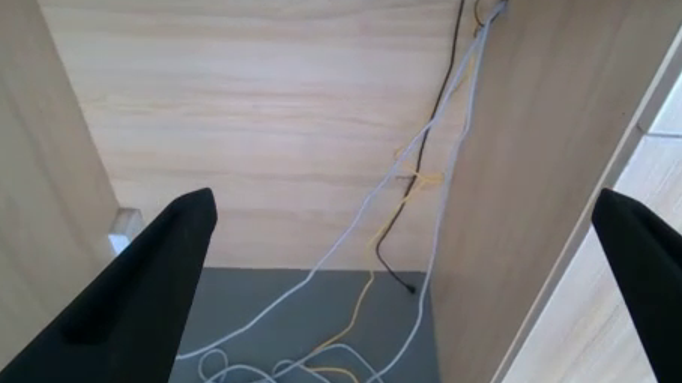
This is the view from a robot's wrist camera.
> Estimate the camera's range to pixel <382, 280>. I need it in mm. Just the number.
1222
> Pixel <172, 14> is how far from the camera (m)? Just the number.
0.855
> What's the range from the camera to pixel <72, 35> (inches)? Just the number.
34.8
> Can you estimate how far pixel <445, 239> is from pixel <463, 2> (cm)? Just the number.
47.8
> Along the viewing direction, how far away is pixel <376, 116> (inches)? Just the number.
37.8
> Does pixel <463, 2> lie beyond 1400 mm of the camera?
No.
